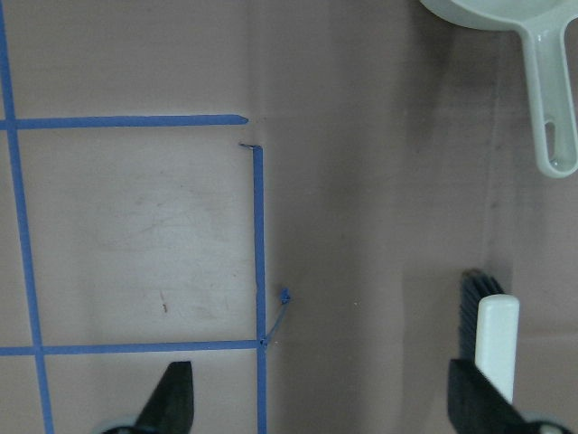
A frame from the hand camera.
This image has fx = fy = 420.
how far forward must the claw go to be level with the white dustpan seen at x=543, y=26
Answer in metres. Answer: 0.219 m
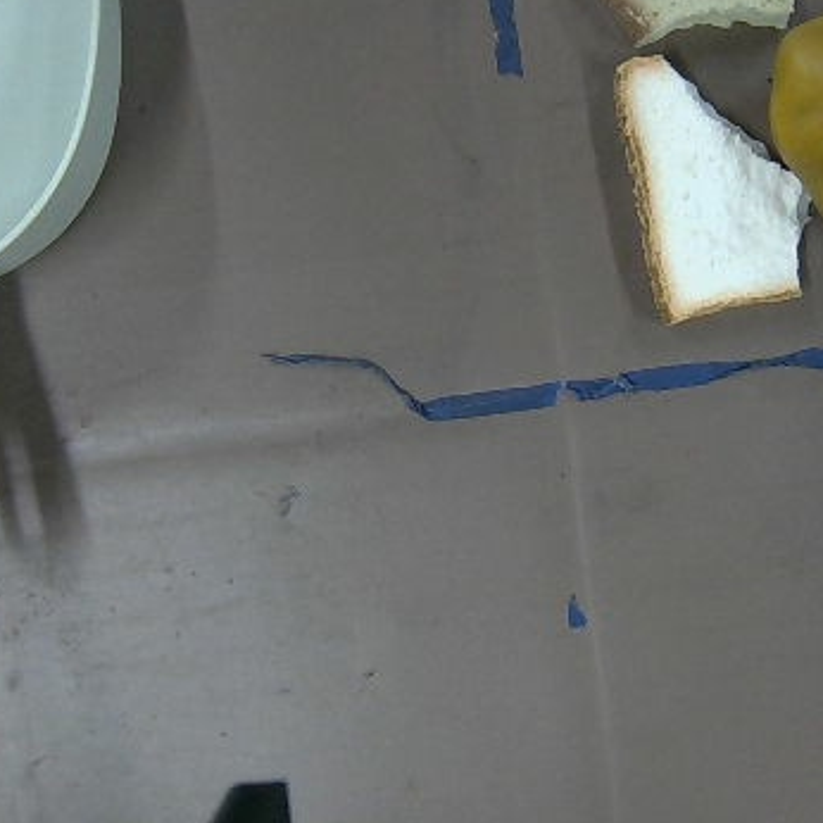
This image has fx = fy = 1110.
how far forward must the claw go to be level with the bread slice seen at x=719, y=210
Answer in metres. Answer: 0.308 m
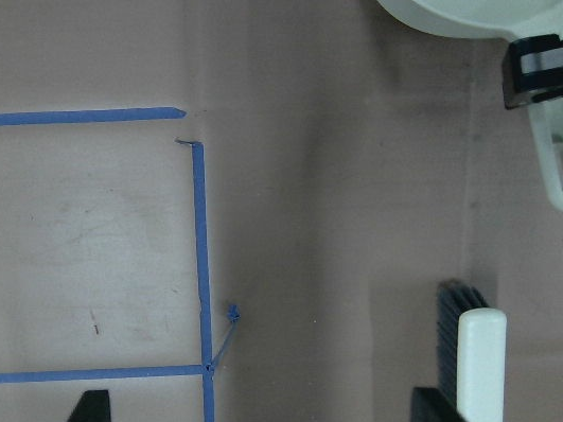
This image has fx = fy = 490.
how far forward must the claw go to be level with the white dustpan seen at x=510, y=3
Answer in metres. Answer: 0.260 m
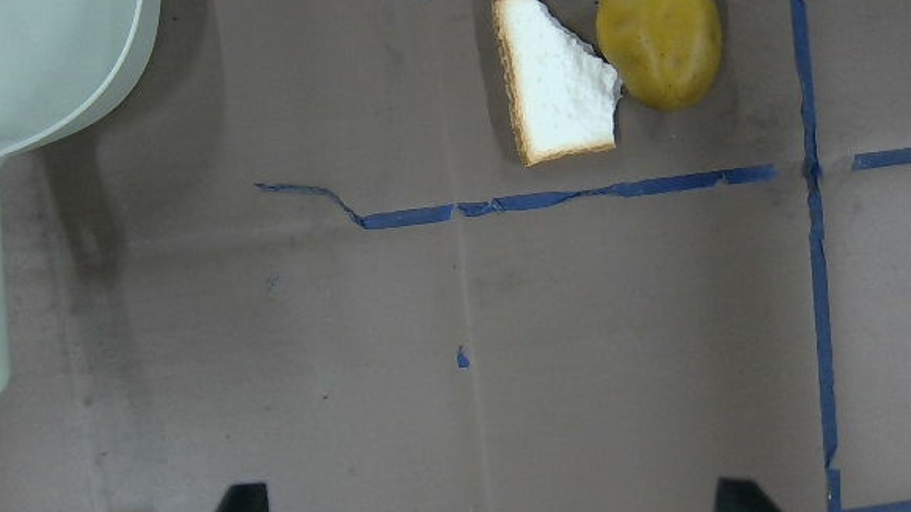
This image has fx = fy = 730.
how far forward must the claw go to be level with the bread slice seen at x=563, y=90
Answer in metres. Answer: 0.302 m
